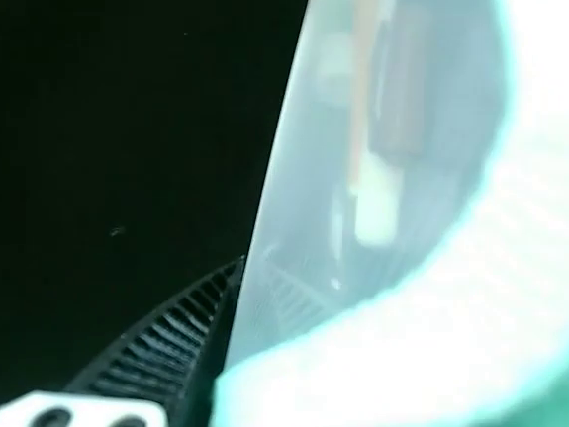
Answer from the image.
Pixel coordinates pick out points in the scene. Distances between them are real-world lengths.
Between pixel column 231, row 199 and pixel column 187, row 328, how far is it?
0.156m or so.
need distance pixel column 258, row 137 to pixel column 254, row 121
My estimate is 0.010m.
Please tell me whether pixel column 254, row 121 or pixel column 54, row 424 is farther from the camera.
My answer is pixel column 254, row 121.
distance pixel column 234, row 1 and pixel column 54, row 424
Close to 0.228m.
Give me the depth of pixel column 272, row 42.
Pixel column 272, row 42 sits about 0.241m away.
